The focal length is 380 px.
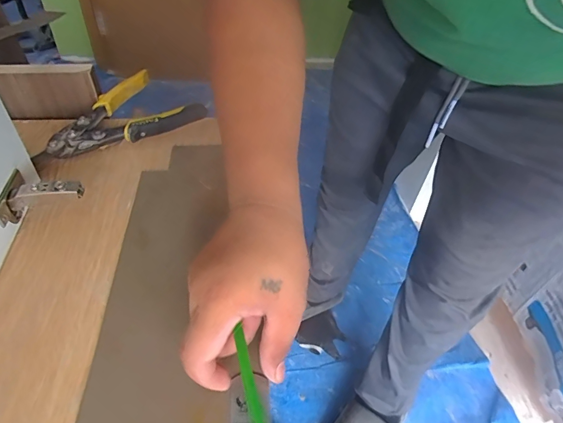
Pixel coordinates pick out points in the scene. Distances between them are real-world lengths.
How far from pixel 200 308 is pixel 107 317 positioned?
12.1cm

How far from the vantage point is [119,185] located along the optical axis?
41.7 centimetres

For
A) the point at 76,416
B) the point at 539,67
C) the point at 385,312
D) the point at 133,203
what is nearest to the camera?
the point at 76,416

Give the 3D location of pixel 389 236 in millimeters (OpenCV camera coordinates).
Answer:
(351, 81, 1308)

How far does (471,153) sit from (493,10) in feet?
0.90

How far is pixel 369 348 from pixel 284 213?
832 mm

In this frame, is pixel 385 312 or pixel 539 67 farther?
pixel 385 312

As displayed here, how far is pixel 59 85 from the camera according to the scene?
0.47 m

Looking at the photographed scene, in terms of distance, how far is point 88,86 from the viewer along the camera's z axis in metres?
0.49

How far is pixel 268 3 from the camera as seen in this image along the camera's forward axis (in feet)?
1.03

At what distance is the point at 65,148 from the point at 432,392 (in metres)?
0.93

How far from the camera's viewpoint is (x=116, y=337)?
0.972ft

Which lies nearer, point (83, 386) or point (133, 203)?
point (83, 386)

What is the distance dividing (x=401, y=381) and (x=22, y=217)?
2.295 ft

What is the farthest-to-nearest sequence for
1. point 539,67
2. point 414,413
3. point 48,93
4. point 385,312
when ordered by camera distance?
point 385,312
point 414,413
point 48,93
point 539,67

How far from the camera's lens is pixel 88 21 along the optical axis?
1.59m

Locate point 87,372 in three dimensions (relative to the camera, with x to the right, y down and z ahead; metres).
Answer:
(-0.149, 0.122, 0.275)

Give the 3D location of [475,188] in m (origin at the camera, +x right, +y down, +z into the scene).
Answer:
(0.236, -0.029, 0.496)

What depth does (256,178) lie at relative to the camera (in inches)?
11.34

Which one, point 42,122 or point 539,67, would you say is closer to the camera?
point 539,67

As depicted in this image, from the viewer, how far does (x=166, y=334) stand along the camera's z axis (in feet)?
0.98

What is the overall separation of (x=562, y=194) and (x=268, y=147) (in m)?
0.35

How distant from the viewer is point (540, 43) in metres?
0.27
